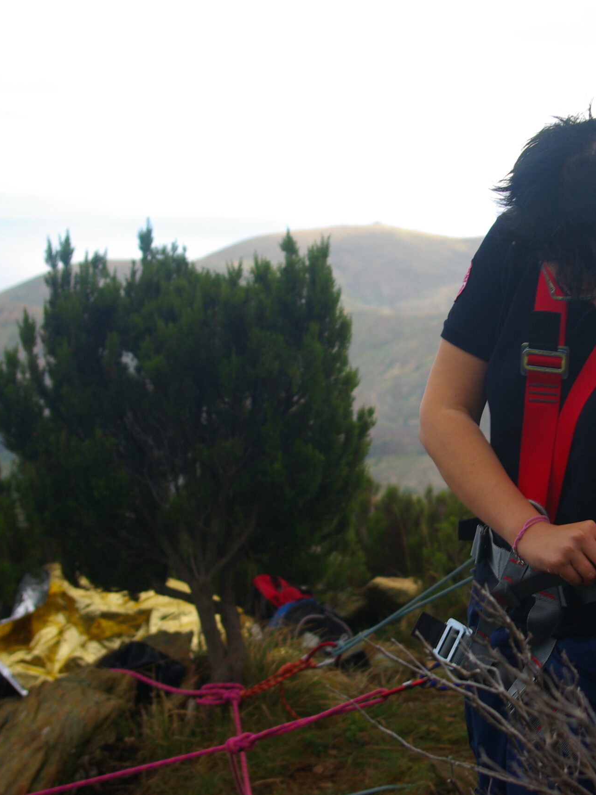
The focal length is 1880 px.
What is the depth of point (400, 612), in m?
4.635
